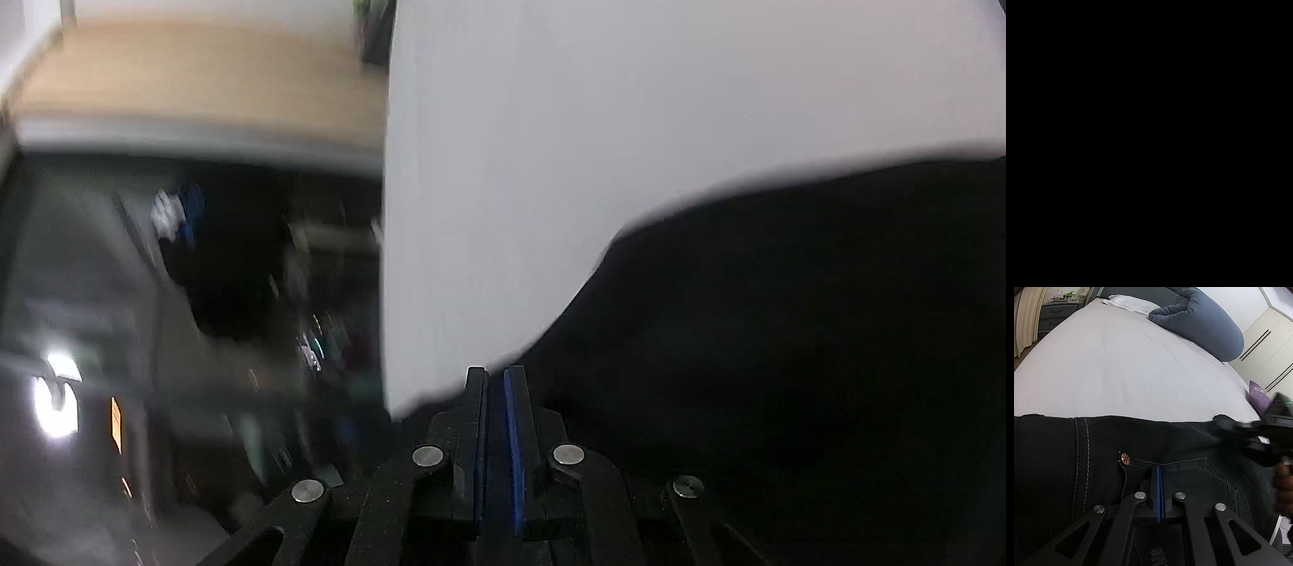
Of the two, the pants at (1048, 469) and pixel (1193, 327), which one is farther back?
Pixel (1193, 327).
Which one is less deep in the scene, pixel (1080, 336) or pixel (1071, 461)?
Pixel (1071, 461).
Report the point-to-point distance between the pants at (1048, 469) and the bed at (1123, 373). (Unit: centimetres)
16.9 centimetres.
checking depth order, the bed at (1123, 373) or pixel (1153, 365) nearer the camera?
The bed at (1123, 373).
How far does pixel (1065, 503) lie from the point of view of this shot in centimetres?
7.4 centimetres.
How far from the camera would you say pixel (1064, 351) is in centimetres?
16.3 centimetres.
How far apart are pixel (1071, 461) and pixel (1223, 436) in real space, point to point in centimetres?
20.1 centimetres.
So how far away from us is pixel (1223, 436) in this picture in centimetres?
18.6 centimetres.
